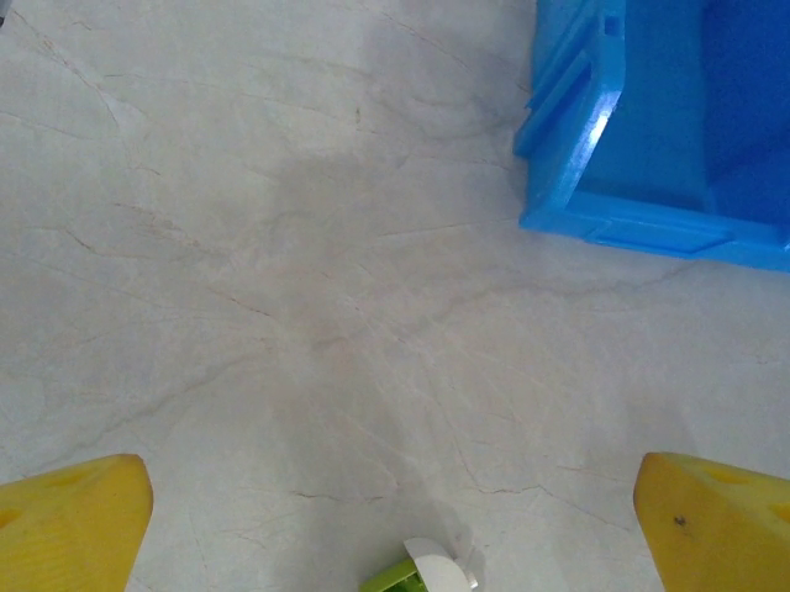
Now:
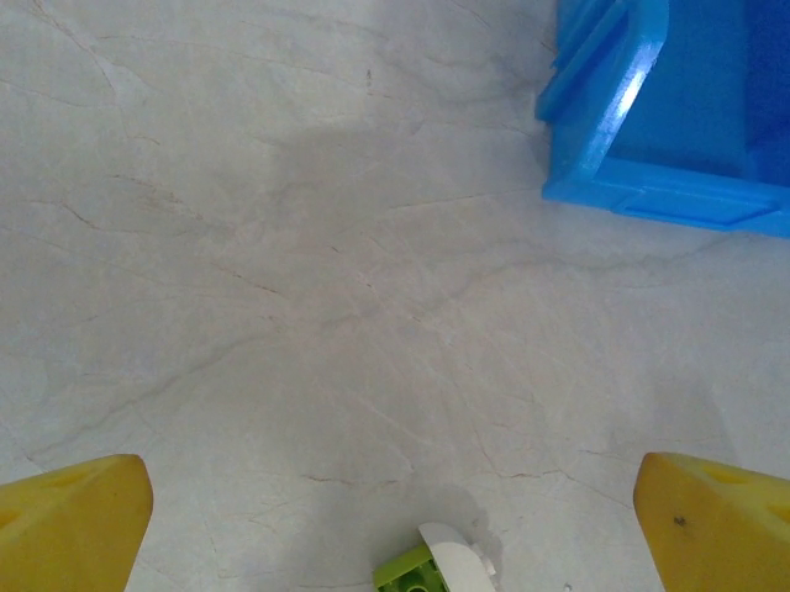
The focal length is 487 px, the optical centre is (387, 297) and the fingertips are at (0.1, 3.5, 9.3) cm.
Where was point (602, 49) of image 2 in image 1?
[570, 95]
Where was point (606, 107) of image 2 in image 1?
[574, 147]
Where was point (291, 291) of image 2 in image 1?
[283, 314]
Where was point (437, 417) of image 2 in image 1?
[422, 435]
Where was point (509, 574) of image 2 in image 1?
[490, 587]
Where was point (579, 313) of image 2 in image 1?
[556, 336]
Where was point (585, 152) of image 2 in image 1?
[557, 186]
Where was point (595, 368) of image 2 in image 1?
[571, 387]
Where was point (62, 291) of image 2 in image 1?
[62, 313]
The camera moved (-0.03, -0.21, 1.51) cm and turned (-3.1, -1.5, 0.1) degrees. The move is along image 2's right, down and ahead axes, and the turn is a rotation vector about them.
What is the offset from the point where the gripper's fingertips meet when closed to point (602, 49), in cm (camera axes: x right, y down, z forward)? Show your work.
In image 1: (570, 95)
Lens distortion: small, but there's too little parallax to triangulate reliably
Estimated depth ~ 21.7 cm
Right of the camera ~ 9.7 cm
Down from the camera ~ -11.2 cm
From the fingertips = (right, down, depth) - fingertips = (9.7, -11.2, 21.7) - (0.1, 3.5, 9.3) = (9.6, -14.7, 12.4) cm
Between the fingers? no
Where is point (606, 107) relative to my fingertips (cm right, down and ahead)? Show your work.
In image 1: (574, 147)
Lens distortion: small, but there's too little parallax to triangulate reliably
Estimated depth ~ 20.5 cm
Right of the camera = (x - centre x) * depth / focal length = (606 - 387) * 20.5 / 487 = 9.2 cm
Down from the camera = (y - centre y) * depth / focal length = (107 - 297) * 20.5 / 487 = -8.0 cm
From the fingertips = (right, down, depth) - fingertips = (9.2, -8.0, 20.5) - (0.1, 3.5, 9.3) = (9.1, -11.5, 11.2) cm
Between the fingers? no
